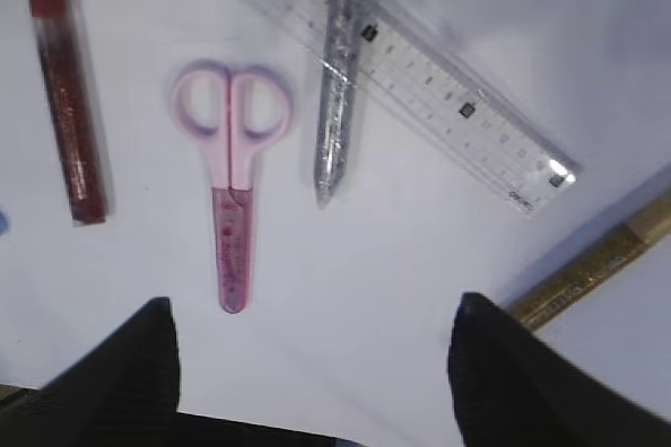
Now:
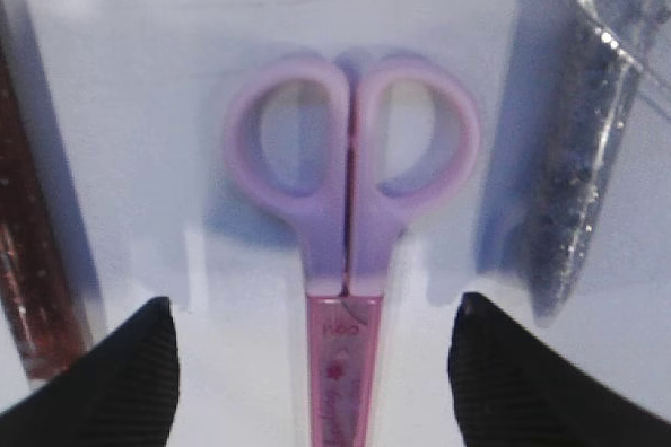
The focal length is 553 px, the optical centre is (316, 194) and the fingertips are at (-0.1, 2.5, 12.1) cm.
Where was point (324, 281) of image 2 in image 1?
[219, 180]
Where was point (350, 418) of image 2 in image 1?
[236, 261]
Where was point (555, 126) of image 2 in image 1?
[322, 107]
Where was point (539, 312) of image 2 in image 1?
[319, 200]
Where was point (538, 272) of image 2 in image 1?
[317, 179]
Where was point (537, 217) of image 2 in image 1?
[316, 150]
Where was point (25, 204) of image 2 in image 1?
[79, 128]
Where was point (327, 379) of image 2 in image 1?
[222, 236]
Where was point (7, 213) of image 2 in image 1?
[70, 131]
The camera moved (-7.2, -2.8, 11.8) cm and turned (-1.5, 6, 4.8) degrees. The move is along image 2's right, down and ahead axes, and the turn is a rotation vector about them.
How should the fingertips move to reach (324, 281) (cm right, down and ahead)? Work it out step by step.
In image 1: (219, 180)
Lens distortion: small
With the camera's turn undone = (219, 180) rotated by (1.5, -6, -4.8) degrees = (156, 176)
Disparity in x = 156 - 324 = -168 px
Pixels from centre = 156 - 316 = -160 px
Depth = (focal length · move right - pixels from centre · move ahead) / disparity = (553 · (-7.2) - (-160) · 11.8) / (-168) = (-3981.6 - (-1888)) / (-168) = -2093.6 / (-168) = 12.5 cm
Right of the camera = (x - centre x) · depth / focal length = (324 - 316) · 12.5 / 553 = 0.2 cm
Down from the camera = (y - centre y) · depth / focal length = (281 - 194) · 12.5 / 553 = 2.0 cm
From the fingertips = (right, down, depth) - fingertips = (0.2, 2.0, 12.5) - (-0.1, 2.5, 12.1) = (0.3, -0.5, 0.4) cm
Is that point where the fingertips would close? maybe
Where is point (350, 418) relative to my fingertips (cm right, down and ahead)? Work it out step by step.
In image 1: (236, 261)
Lens distortion: small
With the camera's turn undone = (236, 261) rotated by (1.5, -6, -4.8) degrees = (182, 257)
Disparity in x = 182 - 350 = -168 px
Pixels from centre = 182 - 316 = -134 px
Depth = (focal length · move right - pixels from centre · move ahead) / disparity = (553 · (-7.2) - (-134) · 11.8) / (-168) = (-3981.6 - (-1581.2)) / (-168) = -2400.4 / (-168) = 14.3 cm
Right of the camera = (x - centre x) · depth / focal length = (350 - 316) · 14.3 / 553 = 0.9 cm
Down from the camera = (y - centre y) · depth / focal length = (418 - 194) · 14.3 / 553 = 5.8 cm
From the fingertips = (right, down, depth) - fingertips = (0.9, 5.8, 14.3) - (-0.1, 2.5, 12.1) = (1.0, 3.3, 2.2) cm
Is that point where the fingertips would close? no
